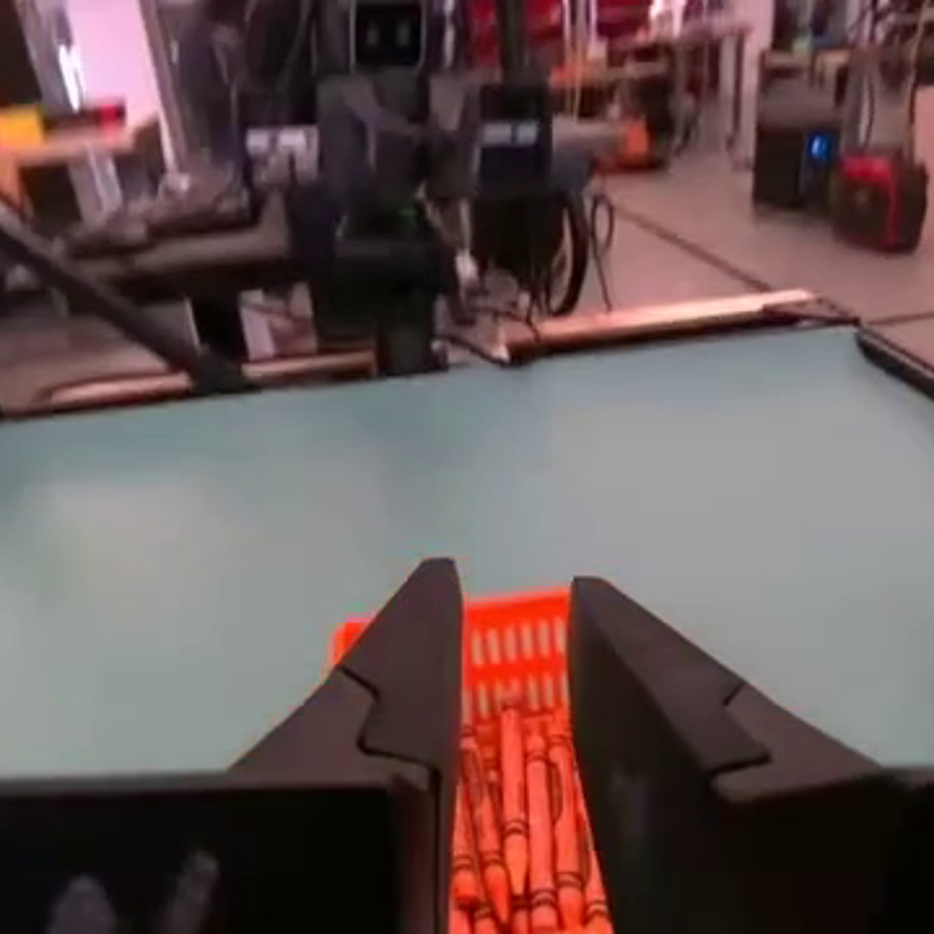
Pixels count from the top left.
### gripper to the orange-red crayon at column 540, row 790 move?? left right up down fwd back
Right by 25 millimetres, then down by 157 millimetres, then forward by 147 millimetres

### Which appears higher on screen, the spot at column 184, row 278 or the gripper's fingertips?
The spot at column 184, row 278

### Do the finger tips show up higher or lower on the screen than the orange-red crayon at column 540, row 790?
Higher

